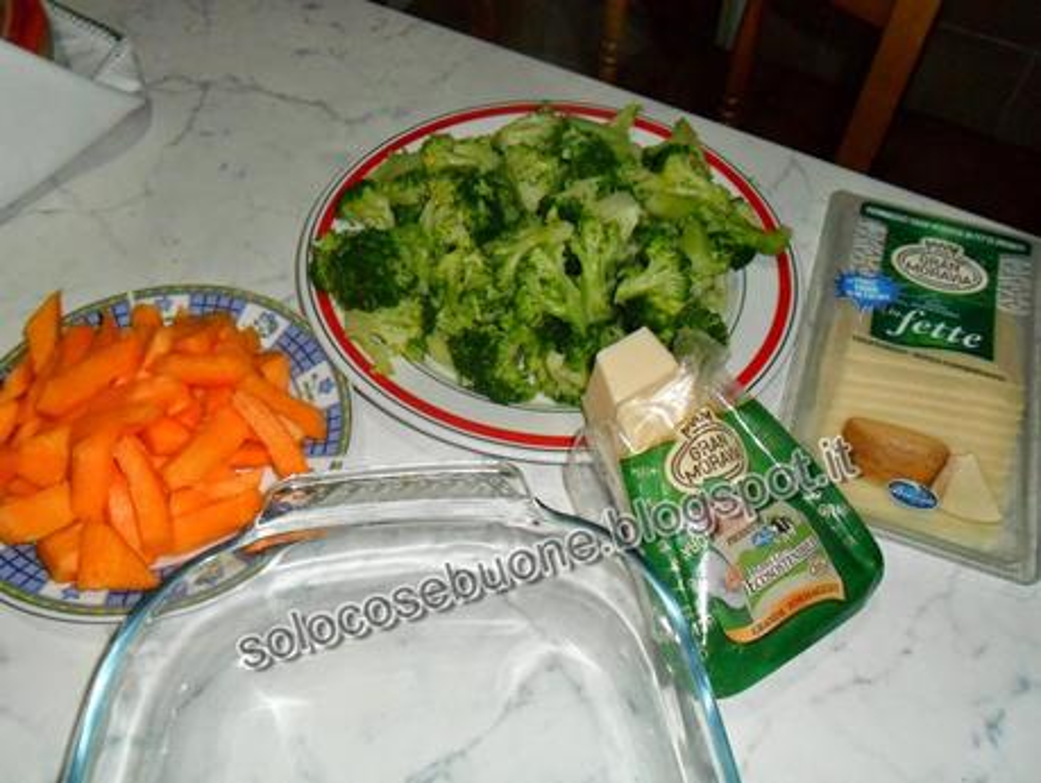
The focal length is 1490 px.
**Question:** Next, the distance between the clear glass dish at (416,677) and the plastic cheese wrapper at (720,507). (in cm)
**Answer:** 15.8 centimetres.

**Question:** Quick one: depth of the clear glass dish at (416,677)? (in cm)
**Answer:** 67.4 centimetres.

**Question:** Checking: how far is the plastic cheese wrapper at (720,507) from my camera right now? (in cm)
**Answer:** 64.9 centimetres.

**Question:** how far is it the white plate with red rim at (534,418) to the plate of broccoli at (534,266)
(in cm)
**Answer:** 7.3 centimetres.

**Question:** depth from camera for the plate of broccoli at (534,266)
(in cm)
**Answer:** 71.0 centimetres.

